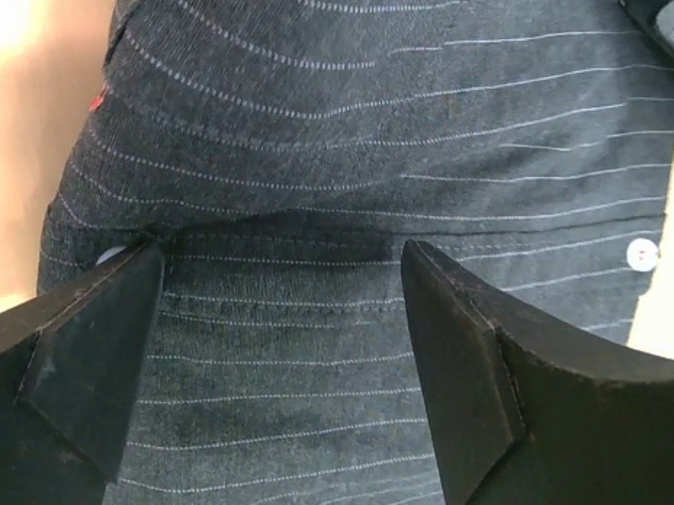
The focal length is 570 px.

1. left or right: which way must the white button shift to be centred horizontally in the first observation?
Left.
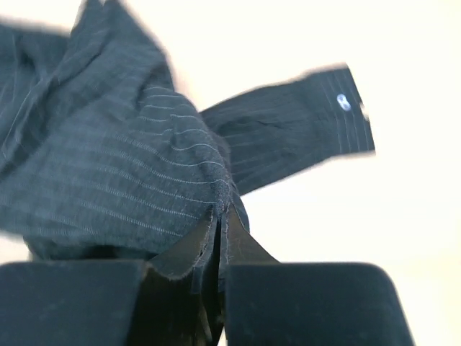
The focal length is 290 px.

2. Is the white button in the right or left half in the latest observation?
Right.
